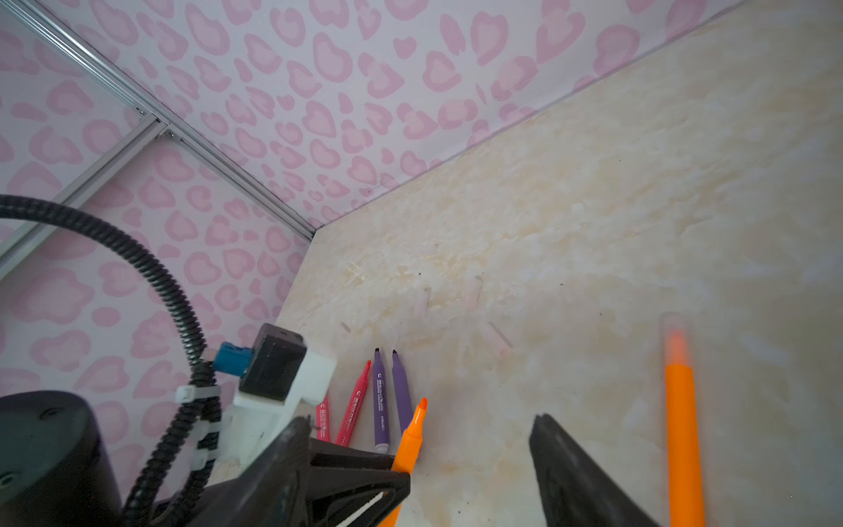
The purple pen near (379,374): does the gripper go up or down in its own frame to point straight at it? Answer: Down.
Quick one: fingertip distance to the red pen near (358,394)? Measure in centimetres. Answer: 32.0 cm.
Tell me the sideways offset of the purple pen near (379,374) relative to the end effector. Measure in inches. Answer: 1.9 in left.
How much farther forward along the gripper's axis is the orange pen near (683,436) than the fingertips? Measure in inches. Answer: 2.3 in.
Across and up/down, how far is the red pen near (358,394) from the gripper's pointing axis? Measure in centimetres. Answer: 7.6 cm left and 22.7 cm down.
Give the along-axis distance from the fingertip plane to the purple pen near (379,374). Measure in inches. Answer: 8.6 in.
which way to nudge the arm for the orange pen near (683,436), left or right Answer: Right.
